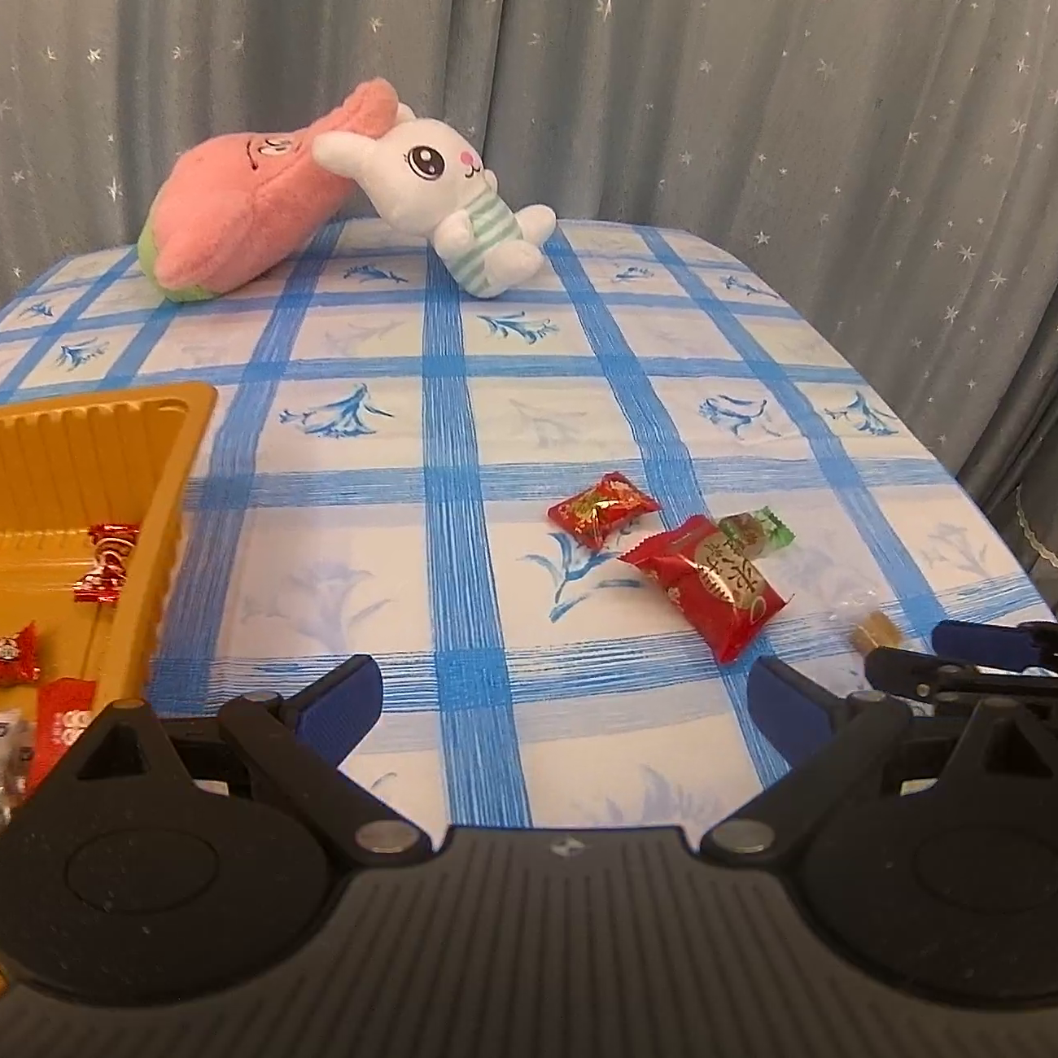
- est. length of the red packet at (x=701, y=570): 6.0 cm
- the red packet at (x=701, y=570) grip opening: 3.6 cm
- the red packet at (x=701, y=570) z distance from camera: 24.4 cm
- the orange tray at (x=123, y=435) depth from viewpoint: 22.7 cm
